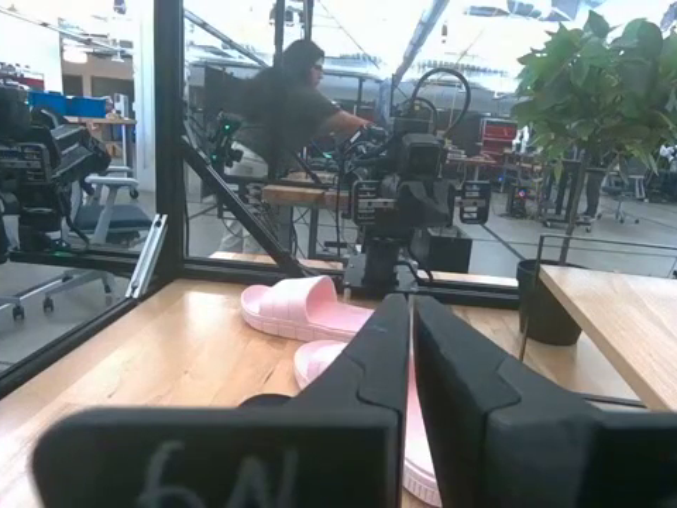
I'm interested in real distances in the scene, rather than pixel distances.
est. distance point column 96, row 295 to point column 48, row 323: 50 centimetres.
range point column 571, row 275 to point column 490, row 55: 397 centimetres.
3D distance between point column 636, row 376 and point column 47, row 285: 311 centimetres.
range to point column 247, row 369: 51 centimetres.
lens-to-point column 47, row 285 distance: 273 centimetres.
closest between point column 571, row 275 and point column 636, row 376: Point column 636, row 376.
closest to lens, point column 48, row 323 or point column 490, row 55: Point column 48, row 323.
